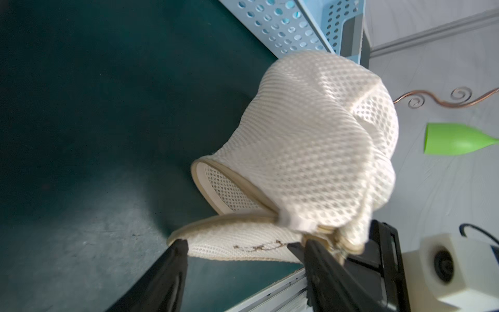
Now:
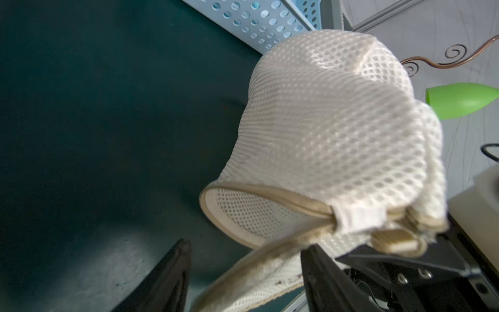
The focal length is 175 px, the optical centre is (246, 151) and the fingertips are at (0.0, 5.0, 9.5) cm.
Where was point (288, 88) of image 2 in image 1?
[290, 102]
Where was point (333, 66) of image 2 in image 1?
[337, 93]
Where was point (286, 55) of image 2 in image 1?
[300, 68]
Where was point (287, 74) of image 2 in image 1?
[293, 89]
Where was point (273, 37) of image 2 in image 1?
[294, 50]
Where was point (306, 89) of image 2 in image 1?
[302, 109]
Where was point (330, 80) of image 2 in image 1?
[324, 109]
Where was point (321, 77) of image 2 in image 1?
[318, 104]
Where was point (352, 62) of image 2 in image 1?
[354, 94]
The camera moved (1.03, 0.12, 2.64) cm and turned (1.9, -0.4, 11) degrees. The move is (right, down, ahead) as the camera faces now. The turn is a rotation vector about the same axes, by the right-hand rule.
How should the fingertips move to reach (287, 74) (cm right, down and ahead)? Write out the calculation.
Same point in image 1: (293, 89)
Lens distortion: small, but non-square pixels can throw off triangulation
Depth by eye ≈ 10.7 cm
Right of the camera ≈ 2.5 cm
Down from the camera ≈ -4.4 cm
Offset = (right, down, depth) − fingertips = (2.5, -4.4, 10.7) − (0.0, 5.0, 9.5) = (2.5, -9.4, 1.2) cm
Would the fingertips close on that exact spot? no
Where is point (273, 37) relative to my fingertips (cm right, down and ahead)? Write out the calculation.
Same point in image 1: (294, 50)
Lens distortion: small
With the camera's turn undone = (294, 50) rotated by (-1.9, 0.4, -11) degrees = (275, 50)
Disparity in y = 50 − 37 = 13 px
Pixels from centre = 50 − 151 = -101 px
Depth = (focal length × move down − pixels from centre × move ahead) / disparity = (175 × 0.12 − (-101) × 2.64) / 13 = (21 − (-266.64)) / 13 = 287.64 / 13 = 22.1 cm
Right of the camera ≈ 3.4 cm
Down from the camera ≈ -13.4 cm
Offset = (right, down, depth) − fingertips = (3.4, -13.4, 22.1) − (0.0, 5.0, 9.5) = (3.4, -18.4, 12.6) cm
Would the fingertips close on that exact spot? no
